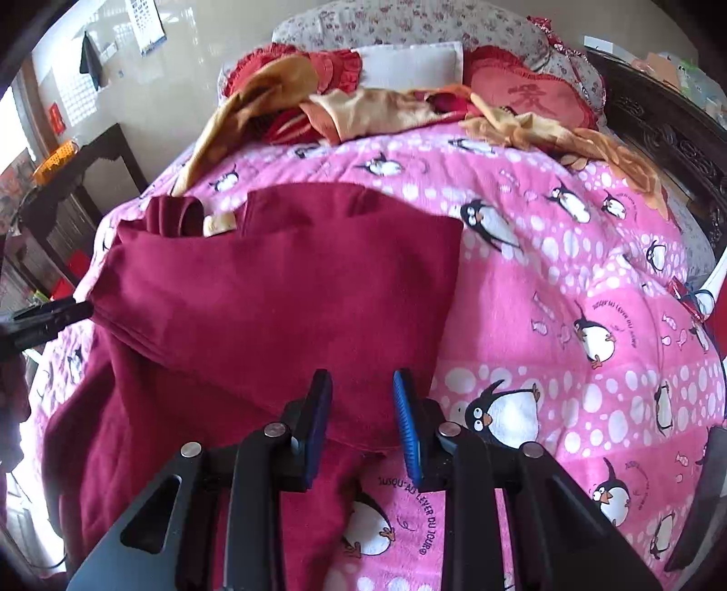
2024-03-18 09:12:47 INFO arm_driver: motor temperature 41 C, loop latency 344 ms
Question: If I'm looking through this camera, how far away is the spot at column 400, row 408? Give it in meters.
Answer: 0.096 metres.

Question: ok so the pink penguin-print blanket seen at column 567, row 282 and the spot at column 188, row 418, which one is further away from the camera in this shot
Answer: The pink penguin-print blanket seen at column 567, row 282.

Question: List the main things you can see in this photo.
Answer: Bed, patterned bedding, pillows, dark red cloth, scarf-like cloth, grippers

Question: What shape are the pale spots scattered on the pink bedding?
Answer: Round or oval

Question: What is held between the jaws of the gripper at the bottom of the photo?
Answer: Nothing, the jaws are open

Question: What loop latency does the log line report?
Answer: The log line reports a loop latency of 344 ms.

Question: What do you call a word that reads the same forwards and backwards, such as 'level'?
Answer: A word that reads the same in both directions is called a palindrome.

